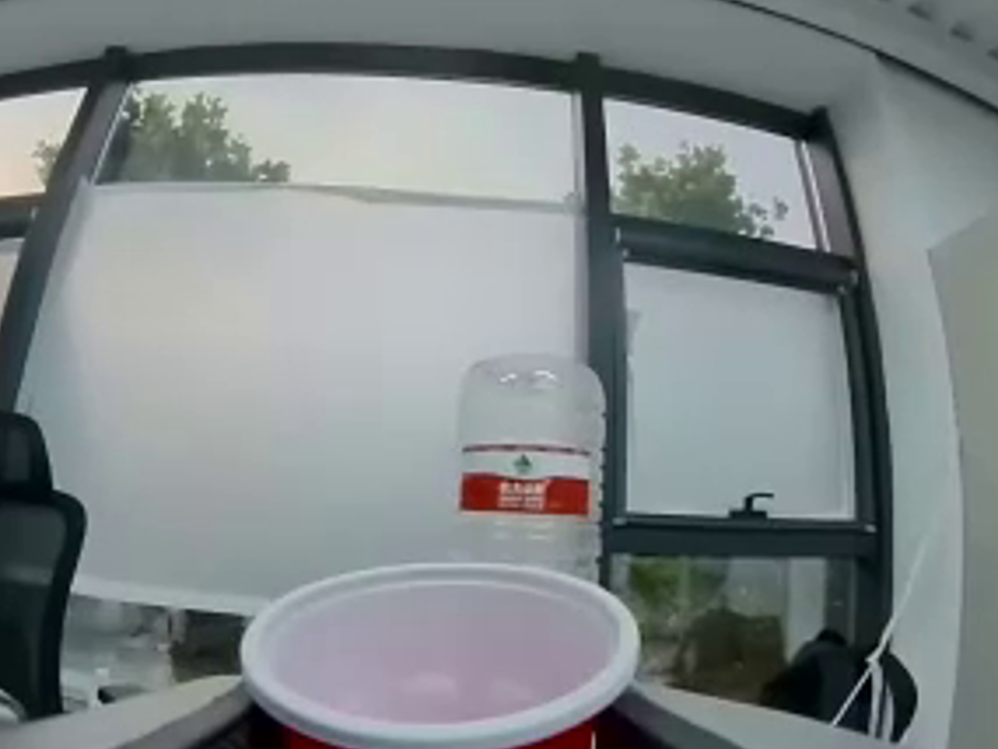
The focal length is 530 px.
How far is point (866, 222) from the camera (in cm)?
132.6
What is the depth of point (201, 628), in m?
1.284
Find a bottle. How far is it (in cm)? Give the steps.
Location: (534, 418)
Edges: (465, 464), (602, 468)
Span in the image = sqrt((602 - 465)^2 + (468 - 464)^2) = 137 px
Actual span ≈ 20.2 cm
Depth = focal length * actual span / span in the image = 530 * 20.2 / 137 = 78.1 cm
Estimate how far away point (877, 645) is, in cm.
95.2
